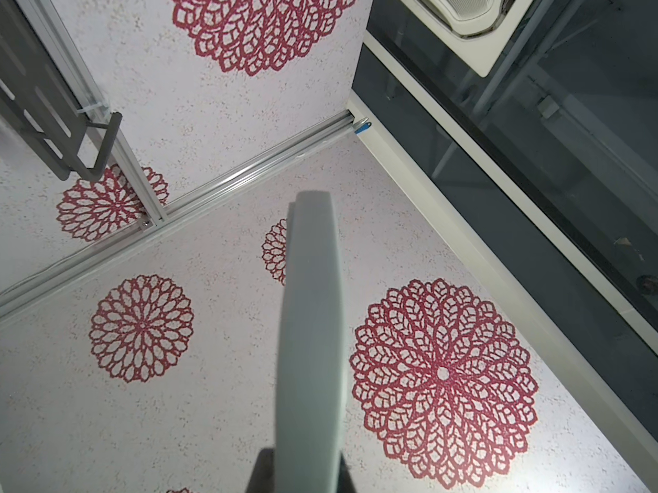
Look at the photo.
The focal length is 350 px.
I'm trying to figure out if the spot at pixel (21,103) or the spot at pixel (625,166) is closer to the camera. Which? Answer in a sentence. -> The spot at pixel (21,103) is nearer.
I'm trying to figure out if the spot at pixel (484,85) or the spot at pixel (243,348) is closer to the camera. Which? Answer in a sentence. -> The spot at pixel (243,348) is nearer.
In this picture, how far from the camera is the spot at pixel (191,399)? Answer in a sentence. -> Its depth is about 64.5 cm.
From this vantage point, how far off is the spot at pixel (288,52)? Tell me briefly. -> About 65.3 cm.
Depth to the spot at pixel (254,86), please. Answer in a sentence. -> The camera is 66.1 cm from the spot at pixel (254,86).
